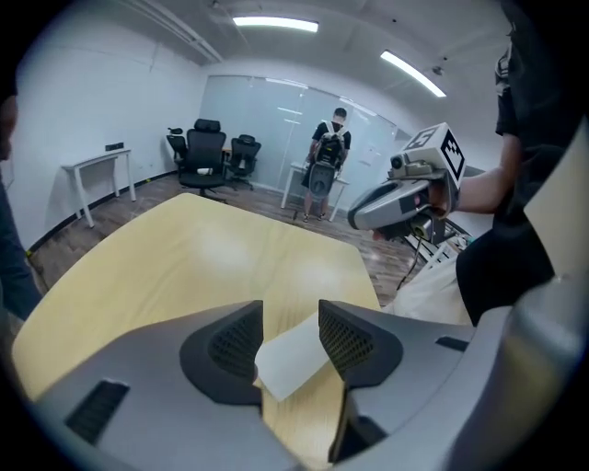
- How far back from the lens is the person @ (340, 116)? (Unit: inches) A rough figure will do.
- 62 in.
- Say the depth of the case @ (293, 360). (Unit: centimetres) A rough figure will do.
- 14 cm.
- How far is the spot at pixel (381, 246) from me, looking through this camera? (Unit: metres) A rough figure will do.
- 2.31 m.
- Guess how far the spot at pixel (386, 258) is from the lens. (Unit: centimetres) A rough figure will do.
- 202 cm.
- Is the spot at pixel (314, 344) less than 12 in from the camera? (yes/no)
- Yes.
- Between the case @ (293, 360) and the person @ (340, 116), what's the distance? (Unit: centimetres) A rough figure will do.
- 242 cm.
